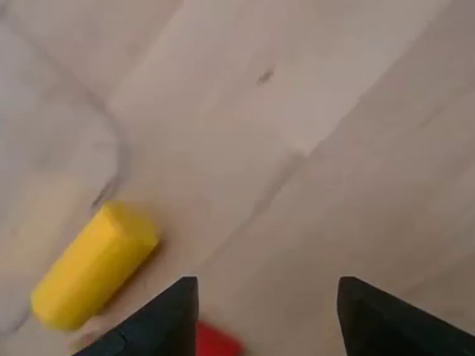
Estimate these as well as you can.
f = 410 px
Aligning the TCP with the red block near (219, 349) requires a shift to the left.
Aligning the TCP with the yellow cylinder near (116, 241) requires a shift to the left.
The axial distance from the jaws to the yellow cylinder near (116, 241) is 59 millimeters.
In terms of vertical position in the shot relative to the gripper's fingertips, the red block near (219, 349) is further down.
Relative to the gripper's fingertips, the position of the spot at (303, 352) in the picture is lower.
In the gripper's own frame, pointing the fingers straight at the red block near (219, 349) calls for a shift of 14 millimeters left and 52 millimeters down.
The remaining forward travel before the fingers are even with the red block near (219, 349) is 49 millimeters.
